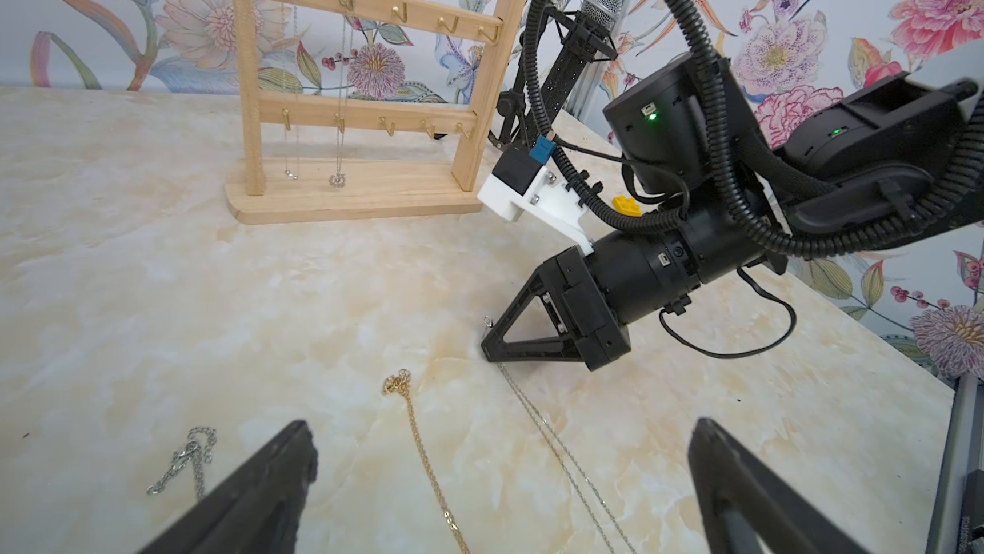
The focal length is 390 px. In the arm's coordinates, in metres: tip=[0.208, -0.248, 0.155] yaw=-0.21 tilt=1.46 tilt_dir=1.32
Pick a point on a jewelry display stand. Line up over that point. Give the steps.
Jewelry display stand: at (389, 187)
Going straight down, the gripper lands: below the image
Offset right in the image: about -0.086 m
Offset up in the image: about 0.310 m
Image right, in the arm's axes = (cos(yaw), sin(yaw)) = (cos(-0.21), sin(-0.21)) = (0.978, -0.208)
Image up, in the arm's axes = (-sin(yaw), cos(yaw)) = (0.208, 0.978)
Move = offset right * image right + offset up * image up = -0.086 * (0.978, -0.208) + 0.310 * (0.208, 0.978) = (-0.020, 0.321) m
New position = tip + move = (0.208, -0.248) + (-0.020, 0.321) = (0.188, 0.073) m
Length of the move = sqrt((-0.020)^2 + 0.321^2) = 0.322 m
Lined up to begin with (within 0.02 m)? 0.322 >= 0.02, so no
